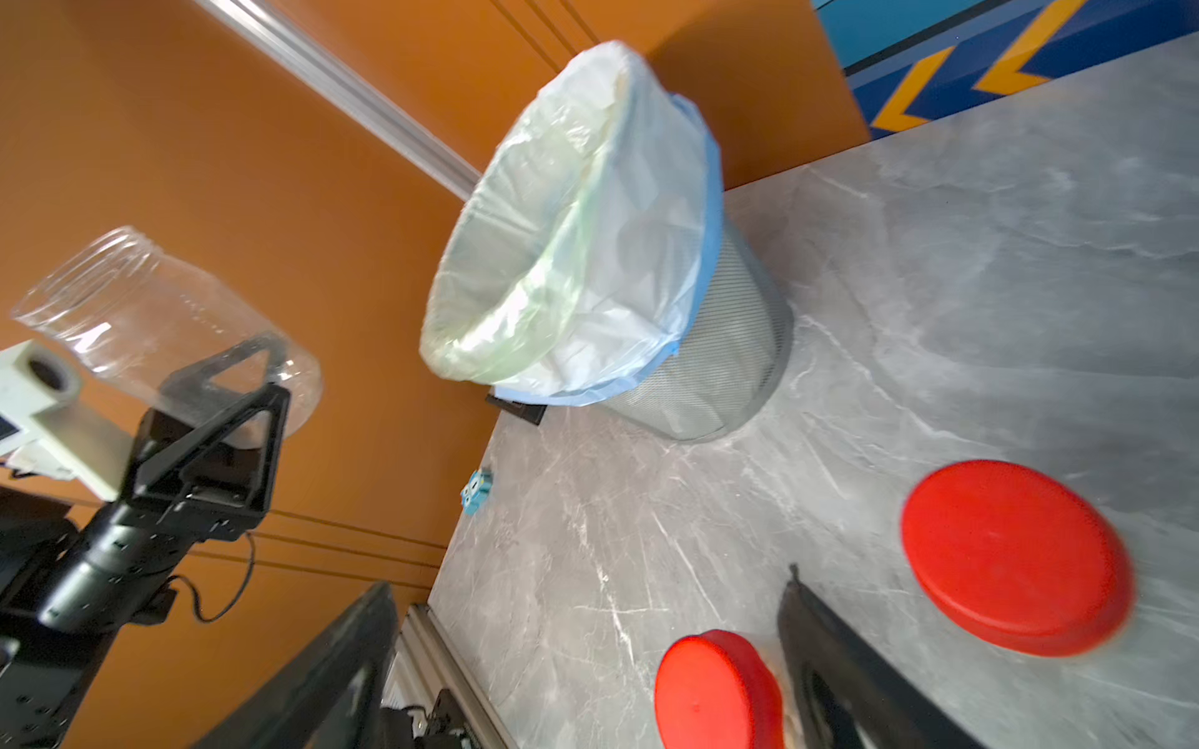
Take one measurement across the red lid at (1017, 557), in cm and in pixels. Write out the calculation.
Actual size ≈ 6.6 cm
Edges: (973, 633), (1060, 484)
Size in the image = √((1060 - 973)² + (633 - 484)²) = 173 px
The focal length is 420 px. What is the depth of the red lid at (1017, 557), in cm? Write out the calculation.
Depth = focal length × actual size / size in the image = 420 × 6.6 / 173 = 16.0 cm
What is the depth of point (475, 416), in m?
0.84
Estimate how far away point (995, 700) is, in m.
0.24
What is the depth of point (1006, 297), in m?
0.31
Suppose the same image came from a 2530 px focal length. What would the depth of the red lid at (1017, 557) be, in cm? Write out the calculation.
Depth = focal length × actual size / size in the image = 2530 × 6.6 / 173 = 96.5 cm
